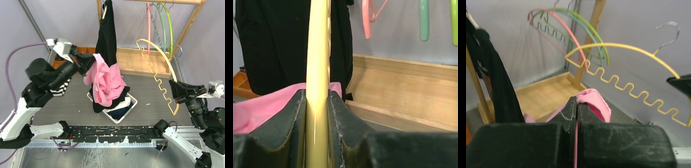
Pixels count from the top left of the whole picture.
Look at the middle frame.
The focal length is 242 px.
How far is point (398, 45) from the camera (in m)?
0.868
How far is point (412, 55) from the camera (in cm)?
87.0
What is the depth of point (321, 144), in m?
0.111
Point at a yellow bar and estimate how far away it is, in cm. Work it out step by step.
Position in the image: (317, 100)
Edges: (306, 84), (328, 85)
Apparent size = sqrt((328 - 306)^2 + (85 - 84)^2) = 22 px
Real size ≈ 1.1 cm
Depth = focal length * real size / apparent size = 242 * 1.1 / 22 = 12.1 cm
